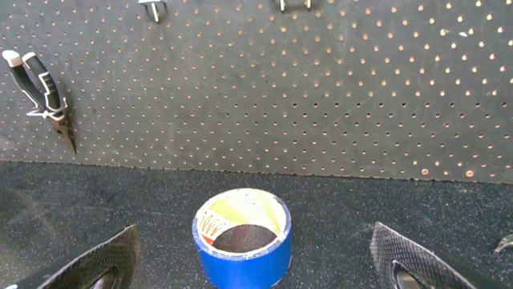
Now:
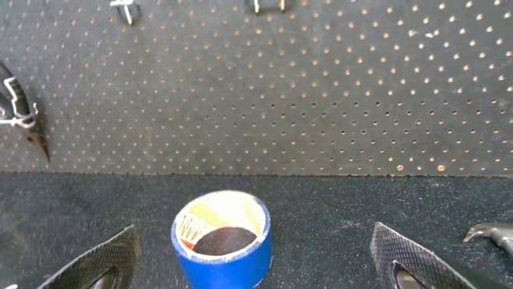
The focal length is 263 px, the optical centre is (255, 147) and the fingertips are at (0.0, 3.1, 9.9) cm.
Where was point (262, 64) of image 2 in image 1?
[286, 62]
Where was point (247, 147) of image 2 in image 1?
[267, 145]
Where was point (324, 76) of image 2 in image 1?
[348, 76]
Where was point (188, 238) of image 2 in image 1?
[208, 233]
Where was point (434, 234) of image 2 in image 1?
[462, 242]
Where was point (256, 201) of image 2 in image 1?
[277, 200]
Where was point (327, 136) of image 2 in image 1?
[349, 136]
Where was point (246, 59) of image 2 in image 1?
[270, 56]
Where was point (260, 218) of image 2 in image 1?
[280, 217]
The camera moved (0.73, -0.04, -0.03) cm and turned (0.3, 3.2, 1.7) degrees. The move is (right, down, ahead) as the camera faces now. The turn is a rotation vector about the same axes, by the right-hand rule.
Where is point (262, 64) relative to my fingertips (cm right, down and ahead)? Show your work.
Same point in image 1: (286, 62)
Lens distortion: small
Without the rotation = (286, 62) rotated by (-0.3, -3.2, -1.7) degrees = (269, 63)
Parallax in x = 269 − 262 = 7 px, too small to triangulate
Estimated depth ≈ 31.5 cm
Right of the camera = (x − centre x) × depth / focal length = (262 − 255) × 31.5 / 263 = 0.8 cm
Down from the camera = (y − centre y) × depth / focal length = (64 − 147) × 31.5 / 263 = -9.9 cm
Offset = (right, down, depth) − fingertips = (0.8, -9.9, 31.5) − (0.0, 3.1, 9.9) = (0.8, -13.0, 21.6) cm
Would the fingertips close on that exact spot? no
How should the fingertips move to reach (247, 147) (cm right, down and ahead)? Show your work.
Same point in image 1: (267, 145)
Lens distortion: small
Without the rotation = (267, 145) rotated by (-0.3, -3.2, -1.7) degrees = (252, 146)
Parallax in x = 252 − 247 = 5 px, too small to triangulate
Estimated depth ≈ 36.6 cm
Right of the camera = (x − centre x) × depth / focal length = (247 − 255) × 36.6 / 263 = -1.1 cm
Down from the camera = (y − centre y) × depth / focal length = (147 − 147) × 36.6 / 263 = 0.0 cm
Offset = (right, down, depth) − fingertips = (-1.1, 0.0, 36.6) − (0.0, 3.1, 9.9) = (-1.1, -3.1, 26.7) cm
Would the fingertips close on that exact spot? no
